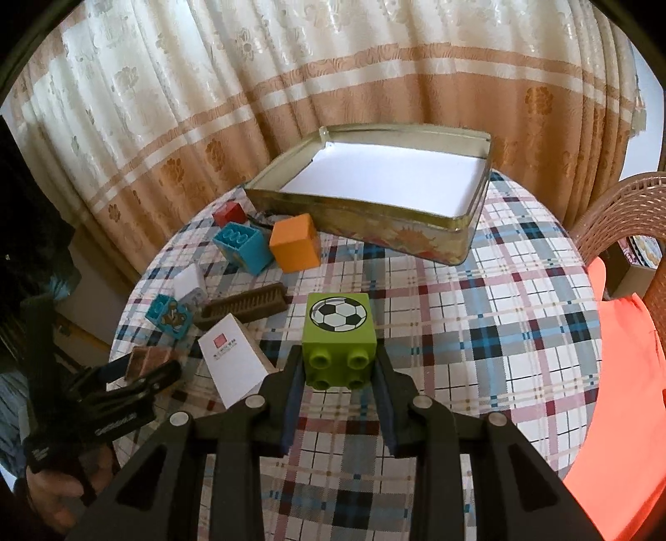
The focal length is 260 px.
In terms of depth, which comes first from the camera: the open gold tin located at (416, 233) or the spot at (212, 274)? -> open gold tin located at (416, 233)
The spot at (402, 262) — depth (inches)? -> 8.9
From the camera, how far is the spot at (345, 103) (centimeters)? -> 39.2
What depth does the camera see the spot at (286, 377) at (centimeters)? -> 9.0
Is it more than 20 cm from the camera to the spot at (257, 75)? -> Yes.
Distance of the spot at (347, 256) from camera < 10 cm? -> No.
